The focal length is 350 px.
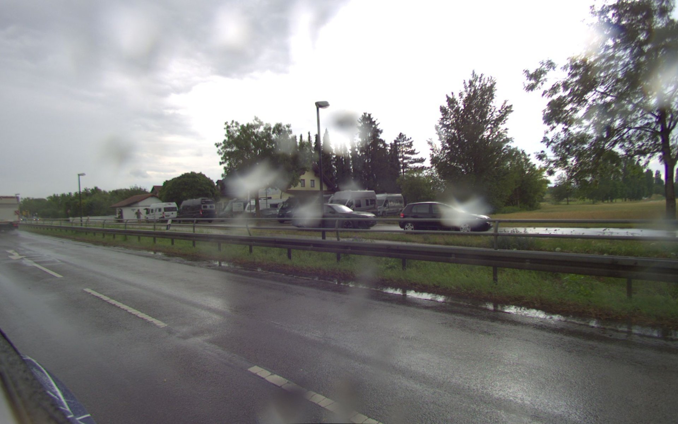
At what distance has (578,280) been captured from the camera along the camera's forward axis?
19.6 ft

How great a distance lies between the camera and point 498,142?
30817 mm

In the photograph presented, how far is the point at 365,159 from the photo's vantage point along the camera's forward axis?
61776 mm

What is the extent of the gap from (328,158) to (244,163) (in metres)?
33.3

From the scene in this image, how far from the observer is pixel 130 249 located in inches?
655

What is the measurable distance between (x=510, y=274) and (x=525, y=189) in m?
47.9

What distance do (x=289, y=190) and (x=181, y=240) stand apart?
120ft

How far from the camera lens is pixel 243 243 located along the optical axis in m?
11.6

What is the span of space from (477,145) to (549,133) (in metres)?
9.20

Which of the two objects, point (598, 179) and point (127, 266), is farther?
point (598, 179)

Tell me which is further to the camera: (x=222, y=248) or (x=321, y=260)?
(x=222, y=248)

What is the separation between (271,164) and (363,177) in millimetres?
32596

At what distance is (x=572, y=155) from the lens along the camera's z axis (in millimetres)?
19039

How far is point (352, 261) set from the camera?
9766 mm

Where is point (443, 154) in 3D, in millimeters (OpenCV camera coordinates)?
(10297, -5157, 33036)

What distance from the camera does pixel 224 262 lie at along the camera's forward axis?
11.3m

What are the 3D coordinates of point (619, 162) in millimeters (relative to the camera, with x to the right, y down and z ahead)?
(14405, -2382, 17766)

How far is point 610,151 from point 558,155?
10.7 feet

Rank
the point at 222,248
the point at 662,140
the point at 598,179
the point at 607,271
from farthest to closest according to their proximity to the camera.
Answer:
the point at 598,179, the point at 662,140, the point at 222,248, the point at 607,271

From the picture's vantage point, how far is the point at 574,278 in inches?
259

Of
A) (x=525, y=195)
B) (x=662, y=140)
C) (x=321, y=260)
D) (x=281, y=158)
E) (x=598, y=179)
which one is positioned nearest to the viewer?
(x=321, y=260)

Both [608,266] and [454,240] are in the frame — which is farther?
[454,240]

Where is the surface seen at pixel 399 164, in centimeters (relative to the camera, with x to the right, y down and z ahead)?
(1341, -927, 7190)
